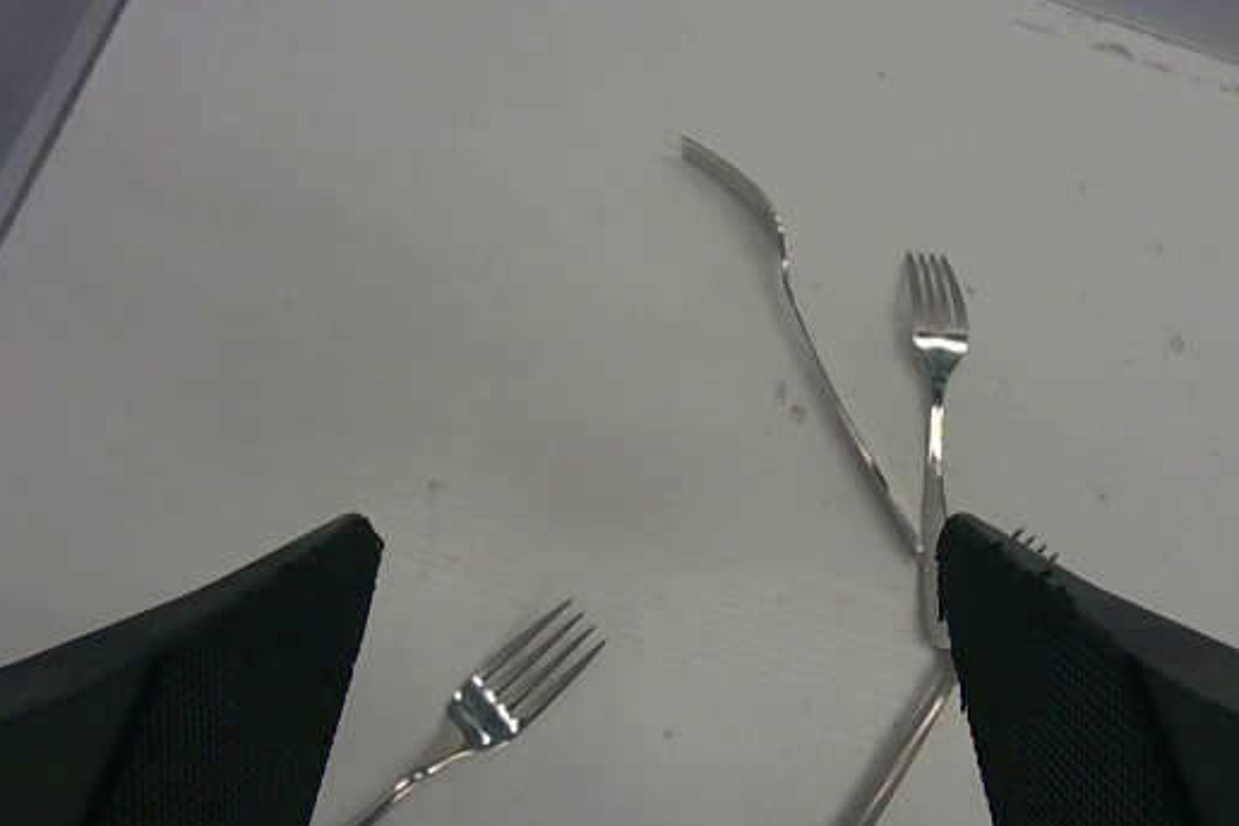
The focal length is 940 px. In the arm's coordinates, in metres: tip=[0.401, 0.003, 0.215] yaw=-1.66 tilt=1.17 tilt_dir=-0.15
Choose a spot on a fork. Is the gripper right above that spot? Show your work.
Fork: pixel (519, 680)
Going straight down, the gripper lands at: (582, 669)
Error right in the image ≈ -0.022 m
Error up in the image ≈ -0.004 m
Image right, in the arm's axes = (cos(yaw), sin(yaw)) = (cos(-1.66), sin(-1.66)) = (-0.089, -0.996)
Image up, in the arm's axes = (-sin(yaw), cos(yaw)) = (0.996, -0.089)
Move = error right · image right + error up · image up = -0.022 · (-0.089, -0.996) + (-0.004) · (0.996, -0.089) = (-0.002, 0.022) m
Goal = tip + move = (0.401, 0.003) + (-0.002, 0.022) = (0.399, 0.025) m
Distance to move = √((-0.002)² + 0.022²) = 0.022 m
Lined up (within 0.02 m)? 0.022 ≥ 0.02, so no
